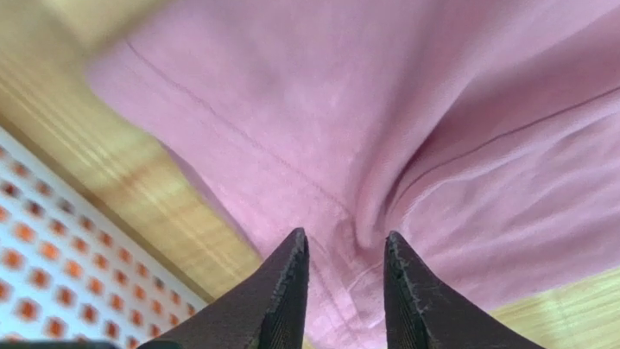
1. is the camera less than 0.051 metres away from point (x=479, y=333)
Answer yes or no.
no
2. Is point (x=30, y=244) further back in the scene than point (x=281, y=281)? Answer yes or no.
yes
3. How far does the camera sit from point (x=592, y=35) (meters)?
0.19 metres
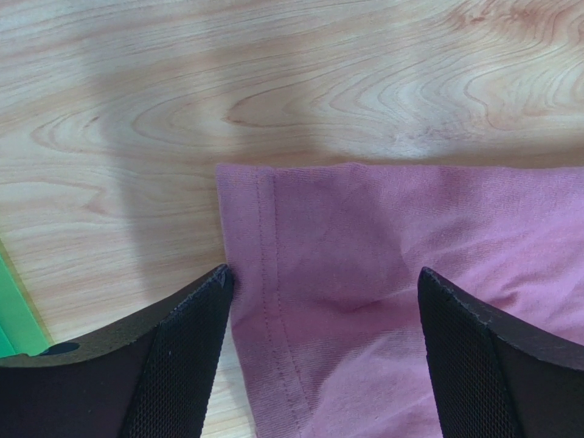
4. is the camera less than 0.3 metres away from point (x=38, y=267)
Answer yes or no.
yes
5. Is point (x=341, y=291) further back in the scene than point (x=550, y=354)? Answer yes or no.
yes
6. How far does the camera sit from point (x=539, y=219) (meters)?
0.15 metres
